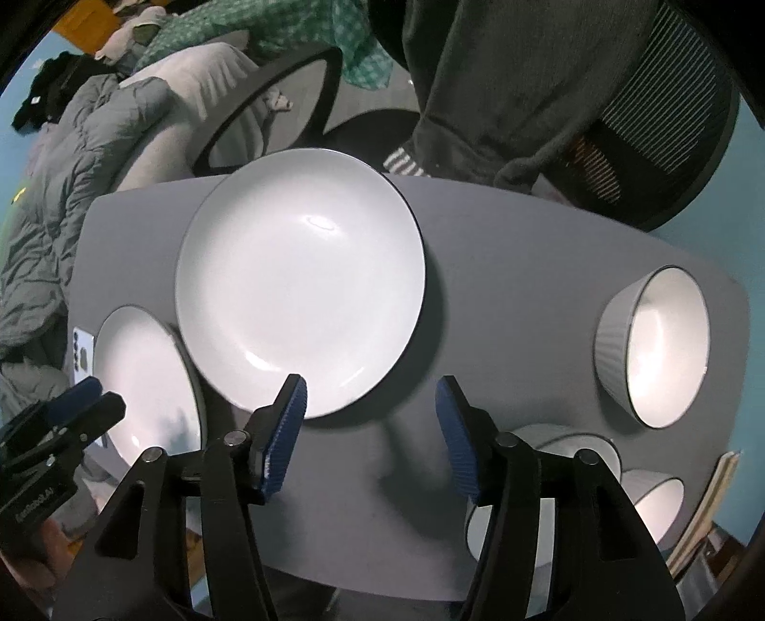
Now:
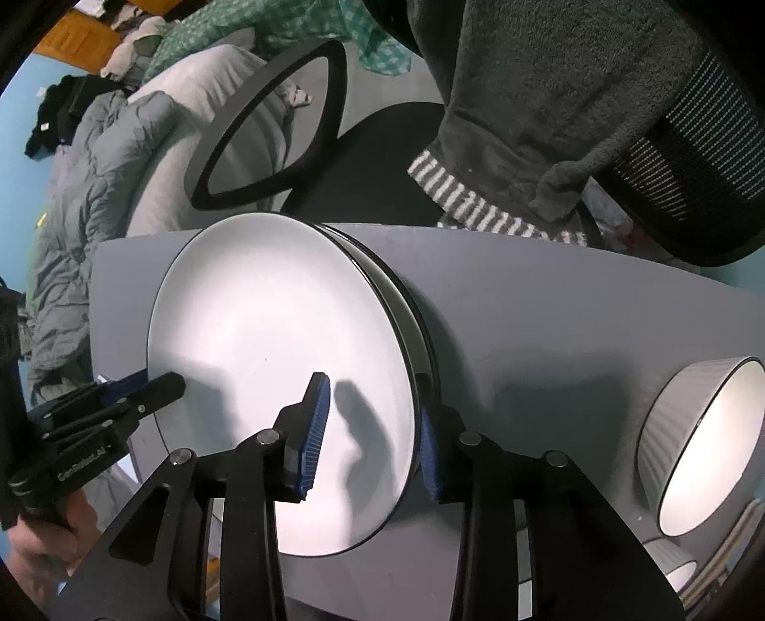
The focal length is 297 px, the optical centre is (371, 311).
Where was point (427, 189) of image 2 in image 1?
hidden
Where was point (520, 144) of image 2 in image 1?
[480, 144]
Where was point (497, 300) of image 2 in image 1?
[461, 224]
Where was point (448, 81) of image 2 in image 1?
[426, 91]
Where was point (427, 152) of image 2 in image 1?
[401, 149]
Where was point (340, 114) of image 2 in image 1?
[328, 112]
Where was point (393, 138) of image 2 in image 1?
[372, 136]
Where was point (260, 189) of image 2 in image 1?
hidden
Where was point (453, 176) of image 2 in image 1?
[422, 170]
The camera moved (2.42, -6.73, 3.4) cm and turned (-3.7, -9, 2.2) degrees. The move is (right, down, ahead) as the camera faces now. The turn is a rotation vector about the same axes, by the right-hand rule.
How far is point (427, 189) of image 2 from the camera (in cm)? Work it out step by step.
Same point in image 1: hidden, so can't triangulate
Depth by eye ≈ 34.1 cm
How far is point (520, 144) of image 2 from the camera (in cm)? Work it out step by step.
Same point in image 1: (480, 144)
Lens distortion: too large to triangulate
Depth by eye ≈ 25.9 cm
